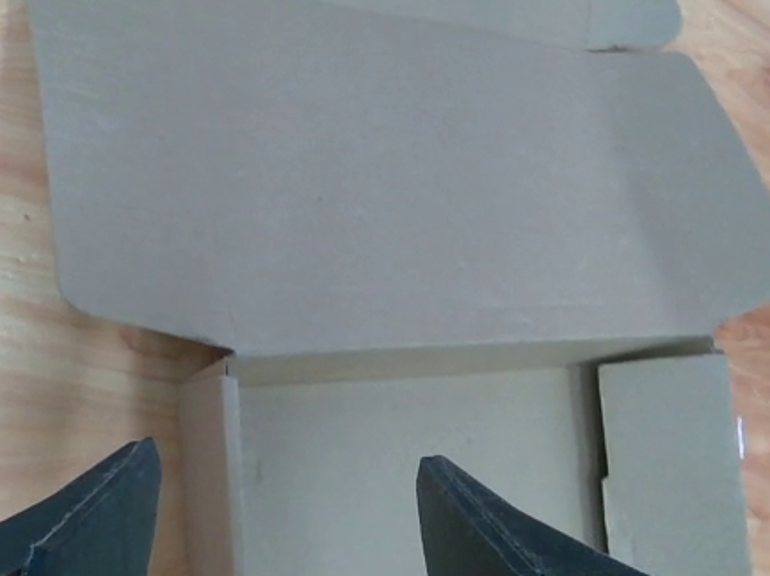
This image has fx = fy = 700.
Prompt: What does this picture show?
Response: It shows a plain cardboard box on a wood-grain surface, seen from above with two dark gripper fingers at the bottom edge.

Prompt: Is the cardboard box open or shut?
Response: The cardboard box is open.

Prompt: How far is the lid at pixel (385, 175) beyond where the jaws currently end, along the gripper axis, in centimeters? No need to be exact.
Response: 18 cm

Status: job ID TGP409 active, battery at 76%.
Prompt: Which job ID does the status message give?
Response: The job ID is TGP409.

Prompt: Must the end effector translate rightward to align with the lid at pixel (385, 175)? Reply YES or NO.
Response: YES

